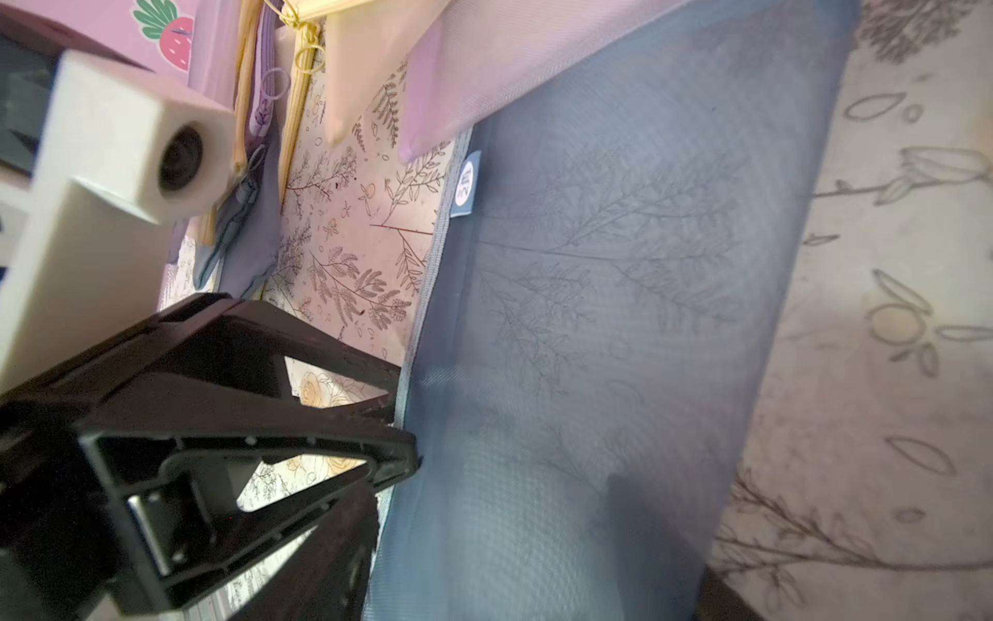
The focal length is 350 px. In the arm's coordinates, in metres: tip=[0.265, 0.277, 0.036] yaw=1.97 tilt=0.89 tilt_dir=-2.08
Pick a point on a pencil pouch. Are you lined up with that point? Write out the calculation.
Pencil pouch: pixel (617, 322)
Spot straight below the gripper: (541, 481)
Error right in the image ≈ 0.029 m
Error up in the image ≈ 0.048 m
Image right, in the arm's axes = (cos(yaw), sin(yaw)) = (cos(1.97), sin(1.97)) = (-0.389, 0.921)
Image up, in the arm's axes = (-sin(yaw), cos(yaw)) = (-0.921, -0.389)
Move = error right * image right + error up * image up = 0.029 * (-0.389, 0.921) + 0.048 * (-0.921, -0.389) = (-0.055, 0.008) m
Target = tip + move = (0.265, 0.277) + (-0.055, 0.008) = (0.210, 0.285) m
Length of the move = sqrt((-0.055)^2 + 0.008^2) = 0.056 m
Lined up (within 0.02 m)? 0.056 >= 0.02, so no
